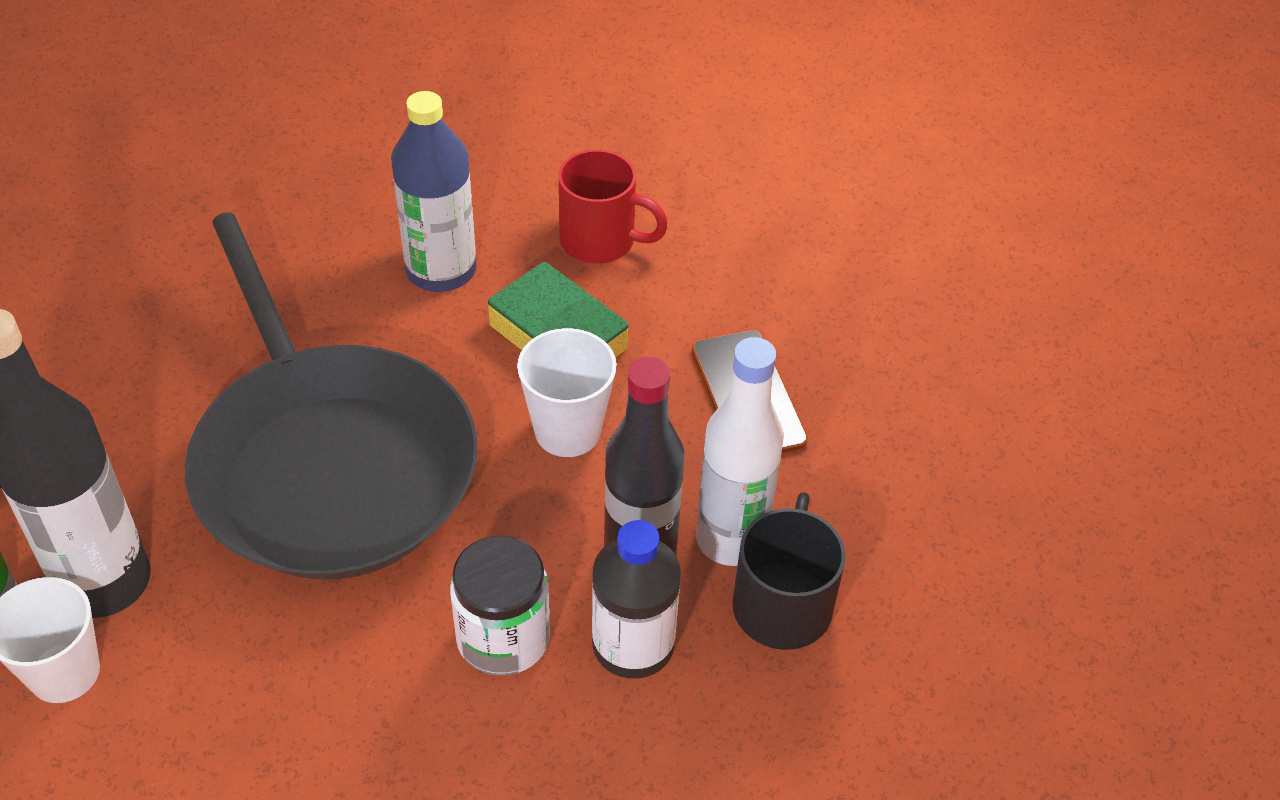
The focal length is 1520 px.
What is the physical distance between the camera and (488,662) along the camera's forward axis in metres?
1.165

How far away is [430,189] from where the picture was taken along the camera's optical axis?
134.7 centimetres

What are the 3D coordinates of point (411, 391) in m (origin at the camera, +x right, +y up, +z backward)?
(-0.201, 0.007, -1.339)

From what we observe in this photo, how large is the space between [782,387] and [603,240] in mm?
231

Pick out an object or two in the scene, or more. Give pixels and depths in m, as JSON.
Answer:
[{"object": "bottle", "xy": [433, 199], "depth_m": 1.356}]

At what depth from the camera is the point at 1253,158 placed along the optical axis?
1604 mm

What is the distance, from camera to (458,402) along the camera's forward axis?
4.280ft

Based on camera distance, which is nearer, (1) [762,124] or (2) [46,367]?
(2) [46,367]

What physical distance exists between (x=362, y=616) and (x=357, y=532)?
0.080m

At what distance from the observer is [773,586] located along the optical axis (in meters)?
1.240

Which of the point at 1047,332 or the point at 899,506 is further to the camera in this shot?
the point at 1047,332

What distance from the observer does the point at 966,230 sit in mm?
1522

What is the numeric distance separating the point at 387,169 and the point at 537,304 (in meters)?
0.275

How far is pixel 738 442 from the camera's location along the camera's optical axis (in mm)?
1142

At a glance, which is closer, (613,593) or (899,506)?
(613,593)

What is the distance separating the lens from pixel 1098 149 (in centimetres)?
160.7

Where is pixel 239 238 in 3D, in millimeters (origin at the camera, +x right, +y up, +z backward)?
(-365, 147, -1388)

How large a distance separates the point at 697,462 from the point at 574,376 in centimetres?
13.1
